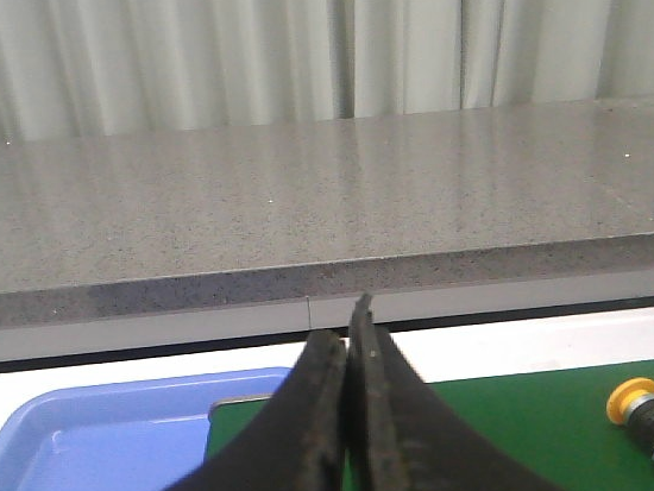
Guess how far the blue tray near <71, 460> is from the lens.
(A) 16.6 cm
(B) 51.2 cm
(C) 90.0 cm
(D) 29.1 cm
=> (B)
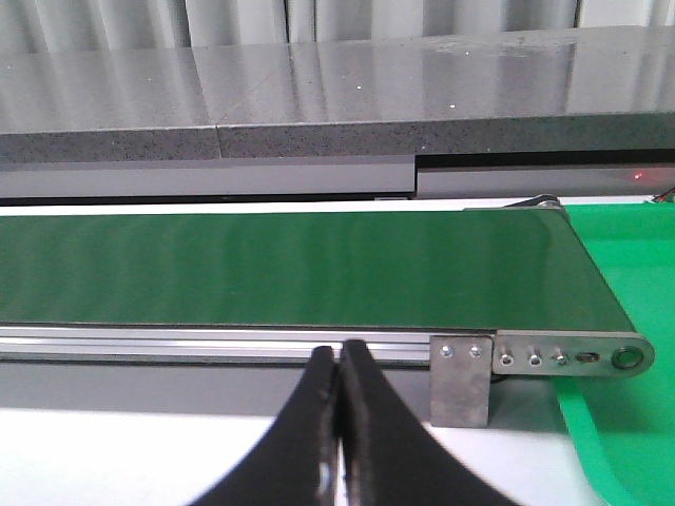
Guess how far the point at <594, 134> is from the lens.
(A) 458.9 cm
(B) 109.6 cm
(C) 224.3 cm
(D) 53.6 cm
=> (D)
